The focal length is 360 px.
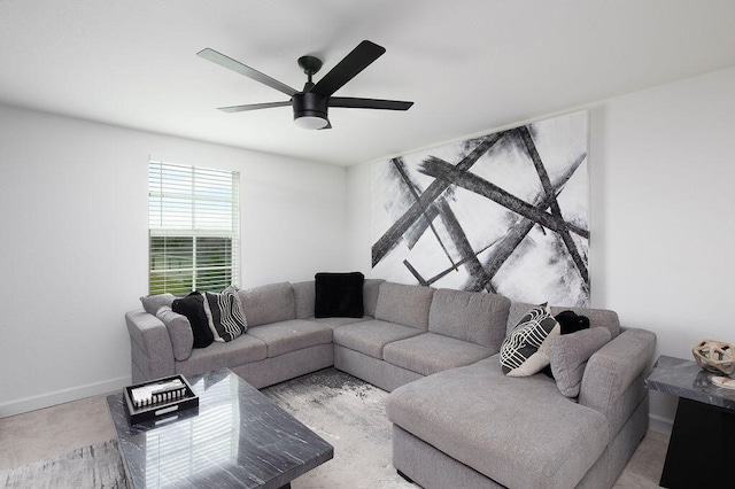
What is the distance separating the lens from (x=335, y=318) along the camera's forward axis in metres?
4.13

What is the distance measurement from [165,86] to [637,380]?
12.1 feet

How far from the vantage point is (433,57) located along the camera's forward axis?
7.02 ft

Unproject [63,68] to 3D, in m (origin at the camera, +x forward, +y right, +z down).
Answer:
(2.23, -1.90, -1.10)

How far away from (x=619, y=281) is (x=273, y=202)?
12.0ft

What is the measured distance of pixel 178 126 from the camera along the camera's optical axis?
3.37m

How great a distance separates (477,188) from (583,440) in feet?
8.02

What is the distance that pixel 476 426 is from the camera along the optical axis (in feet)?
5.57

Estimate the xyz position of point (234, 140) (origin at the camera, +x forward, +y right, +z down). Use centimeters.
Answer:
(384, -143, -112)

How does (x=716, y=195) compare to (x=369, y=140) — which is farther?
(x=369, y=140)

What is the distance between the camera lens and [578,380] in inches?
77.4

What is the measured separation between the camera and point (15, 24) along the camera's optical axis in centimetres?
178

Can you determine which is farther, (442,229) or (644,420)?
(442,229)

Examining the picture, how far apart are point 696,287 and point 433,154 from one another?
8.26 feet

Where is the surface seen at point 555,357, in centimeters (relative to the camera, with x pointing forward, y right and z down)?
(200, 106, 64)

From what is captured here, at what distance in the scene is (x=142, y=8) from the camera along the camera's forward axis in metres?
1.67

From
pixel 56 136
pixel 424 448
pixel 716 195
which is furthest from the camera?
pixel 56 136

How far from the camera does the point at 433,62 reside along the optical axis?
2.20 m

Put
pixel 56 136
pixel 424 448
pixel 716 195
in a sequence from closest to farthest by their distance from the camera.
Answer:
pixel 424 448 < pixel 716 195 < pixel 56 136

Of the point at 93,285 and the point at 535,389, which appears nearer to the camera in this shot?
the point at 535,389

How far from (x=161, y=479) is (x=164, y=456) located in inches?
6.6

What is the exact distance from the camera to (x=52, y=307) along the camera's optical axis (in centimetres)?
304

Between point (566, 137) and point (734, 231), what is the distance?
126 cm
